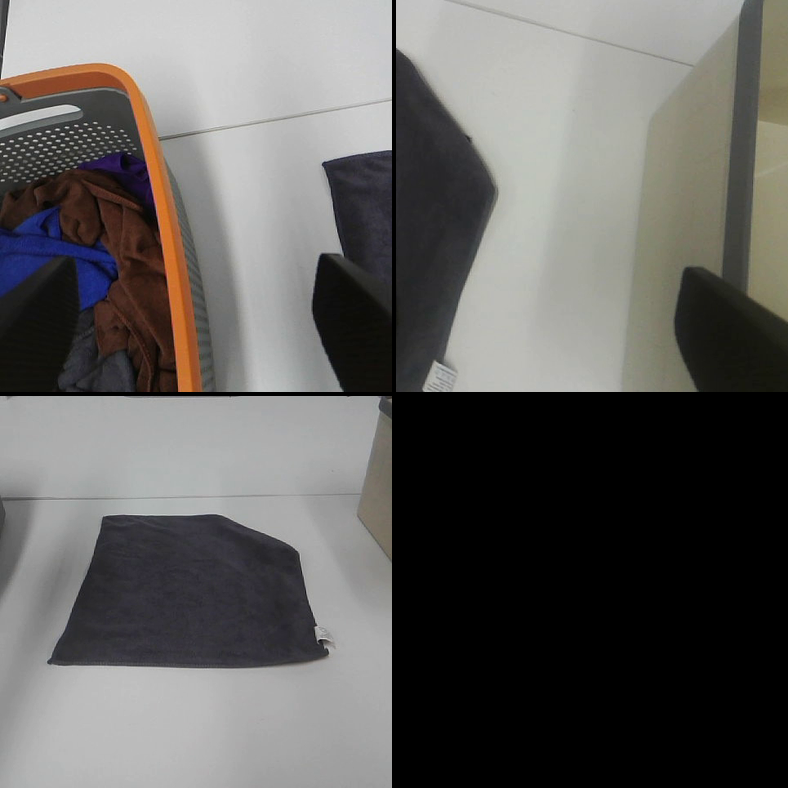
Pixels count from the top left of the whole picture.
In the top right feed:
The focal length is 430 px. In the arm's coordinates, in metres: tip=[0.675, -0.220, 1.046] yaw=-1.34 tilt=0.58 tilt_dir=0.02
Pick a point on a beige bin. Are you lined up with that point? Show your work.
Beige bin: at (693, 235)
Where the gripper would land: (487, 280)
Error right in the picture ≈ 0.130 m
Error up in the picture ≈ 0.032 m
Picture right, in the arm's axes = (cos(yaw), sin(yaw)) = (cos(-1.34), sin(-1.34)) = (0.229, -0.973)
Picture up, in the arm's axes = (-sin(yaw), cos(yaw)) = (0.973, 0.229)
Move = error right × picture right + error up × picture up = 0.130 × (0.229, -0.973) + 0.032 × (0.973, 0.229) = (0.061, -0.119) m
Target = tip + move = (0.675, -0.220) + (0.061, -0.119) = (0.736, -0.339) m
Length of the move = √(0.061² + (-0.119)²) = 0.134 m
Lined up (within 0.02 m)? 0.134 ≥ 0.02, so no
